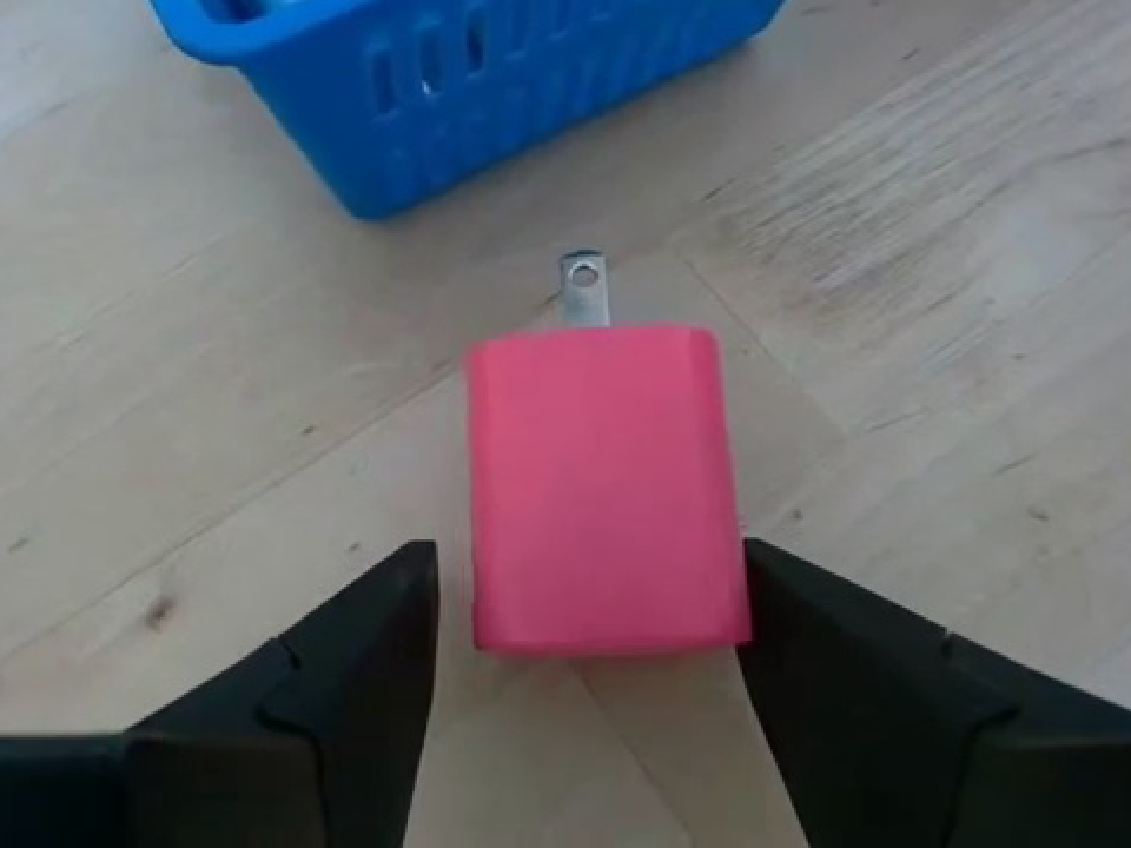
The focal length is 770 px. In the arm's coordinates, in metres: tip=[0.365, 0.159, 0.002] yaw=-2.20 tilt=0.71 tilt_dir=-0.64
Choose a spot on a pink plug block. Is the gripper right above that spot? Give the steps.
Pink plug block: pixel (604, 502)
Where the gripper would land: (578, 565)
Offset right in the picture ≈ 0.000 m
Offset up in the picture ≈ 0.003 m
Picture right, in the arm's axes = (cos(yaw), sin(yaw)) = (cos(-2.20), sin(-2.20)) = (-0.589, -0.808)
Picture up, in the arm's axes = (-sin(yaw), cos(yaw)) = (0.808, -0.589)
Move = offset right · picture right + offset up · picture up = 0.000 · (-0.589, -0.808) + 0.003 · (0.808, -0.589) = (0.002, -0.002) m
Target = tip + move = (0.365, 0.159) + (0.002, -0.002) = (0.367, 0.157) m
Length of the move = √(0.002² + (-0.002)²) = 0.003 m
Lined up (within 0.02 m)? 0.003 < 0.02, so yes
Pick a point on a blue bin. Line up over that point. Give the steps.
Blue bin: pixel (415, 85)
Where the gripper would land: (578, 565)
Offset right in the picture ≈ -0.023 m
Offset up in the picture ≈ 0.064 m
Picture right, in the arm's axes = (cos(yaw), sin(yaw)) = (cos(-2.20), sin(-2.20)) = (-0.589, -0.808)
Picture up, in the arm's axes = (-sin(yaw), cos(yaw)) = (0.808, -0.589)
Move = offset right · picture right + offset up · picture up = -0.023 · (-0.589, -0.808) + 0.064 · (0.808, -0.589) = (0.065, -0.019) m
Target = tip + move = (0.365, 0.159) + (0.065, -0.019) = (0.430, 0.140) m
Length of the move = √(0.065² + (-0.019)²) = 0.068 m
Lined up already (within 0.02 m)? 0.068 ≥ 0.02, so no
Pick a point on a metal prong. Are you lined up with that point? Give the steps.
Metal prong: pixel (583, 267)
Where the gripper would land: (578, 565)
Offset right in the picture ≈ 0.003 m
Offset up in the picture ≈ 0.053 m
Picture right, in the arm's axes = (cos(yaw), sin(yaw)) = (cos(-2.20), sin(-2.20)) = (-0.589, -0.808)
Picture up, in the arm's axes = (-sin(yaw), cos(yaw)) = (0.808, -0.589)
Move = offset right · picture right + offset up · picture up = 0.003 · (-0.589, -0.808) + 0.053 · (0.808, -0.589) = (0.041, -0.034) m
Target = tip + move = (0.365, 0.159) + (0.041, -0.034) = (0.406, 0.125) m
Length of the move = √(0.041² + (-0.034)²) = 0.053 m
Lined up (within 0.02 m)? 0.053 ≥ 0.02, so no
